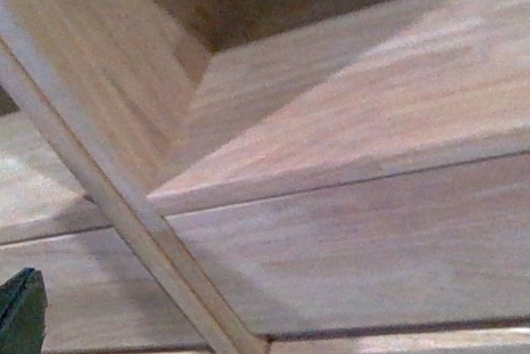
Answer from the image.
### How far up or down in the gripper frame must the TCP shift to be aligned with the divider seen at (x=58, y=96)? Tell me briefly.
The gripper should go 3.2 in down.

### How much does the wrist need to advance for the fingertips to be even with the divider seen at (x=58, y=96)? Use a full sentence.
Moving straight along its axis, the tool tip reaches the level of the divider seen at (x=58, y=96) after 9.7 in.

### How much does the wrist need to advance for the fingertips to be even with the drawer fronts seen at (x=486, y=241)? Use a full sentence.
Moving straight along its axis, the tool tip reaches the level of the drawer fronts seen at (x=486, y=241) after 7.9 in.

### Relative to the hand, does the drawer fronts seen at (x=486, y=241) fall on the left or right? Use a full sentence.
For alignment with the drawer fronts seen at (x=486, y=241), the direction of travel is right.

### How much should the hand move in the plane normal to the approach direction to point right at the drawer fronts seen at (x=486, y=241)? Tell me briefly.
The gripper should go 4.9 in right and 5.8 in down.

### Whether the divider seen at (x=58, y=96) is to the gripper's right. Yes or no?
No.

